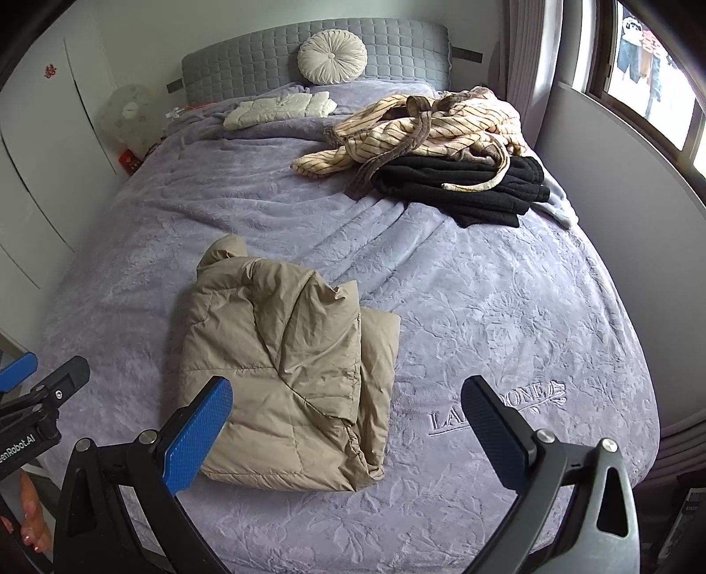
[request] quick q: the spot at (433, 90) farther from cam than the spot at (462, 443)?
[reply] Yes.
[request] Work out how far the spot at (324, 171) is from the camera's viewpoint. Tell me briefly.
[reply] I'd say 0.628m.
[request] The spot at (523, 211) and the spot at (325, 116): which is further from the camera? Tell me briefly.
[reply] I'd go with the spot at (325, 116).
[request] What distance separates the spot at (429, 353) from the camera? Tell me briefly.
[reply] 0.340m, roughly.
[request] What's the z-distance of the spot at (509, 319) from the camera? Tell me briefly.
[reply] I'd estimate 0.349m.
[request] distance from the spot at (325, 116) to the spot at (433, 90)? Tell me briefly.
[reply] About 0.647m, straight-line.
